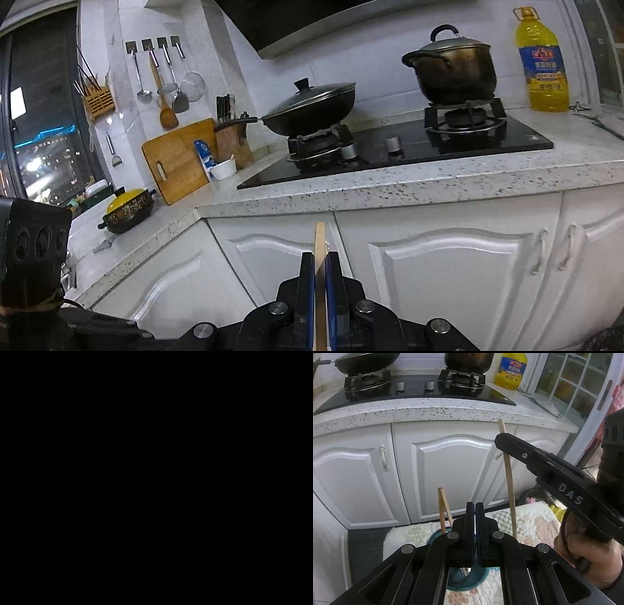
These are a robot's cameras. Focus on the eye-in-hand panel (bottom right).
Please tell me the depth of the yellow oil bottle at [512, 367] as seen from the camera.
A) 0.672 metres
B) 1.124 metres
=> A
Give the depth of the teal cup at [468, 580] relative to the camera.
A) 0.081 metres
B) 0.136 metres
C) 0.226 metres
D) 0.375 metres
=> C
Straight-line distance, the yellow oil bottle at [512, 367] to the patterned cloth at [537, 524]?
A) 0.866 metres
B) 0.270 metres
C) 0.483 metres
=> A
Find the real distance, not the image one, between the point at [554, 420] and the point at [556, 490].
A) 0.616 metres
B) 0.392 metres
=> A
